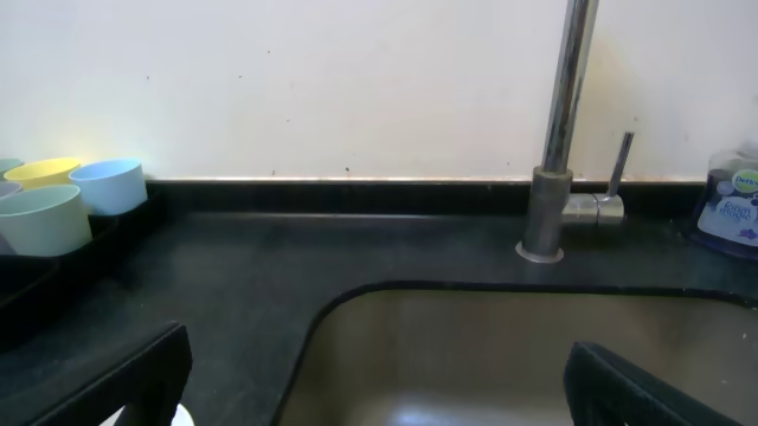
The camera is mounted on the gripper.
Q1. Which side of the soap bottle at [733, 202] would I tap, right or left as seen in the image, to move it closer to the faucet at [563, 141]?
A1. Right.

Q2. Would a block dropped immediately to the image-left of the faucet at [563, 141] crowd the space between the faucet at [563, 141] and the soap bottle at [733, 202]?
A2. No.

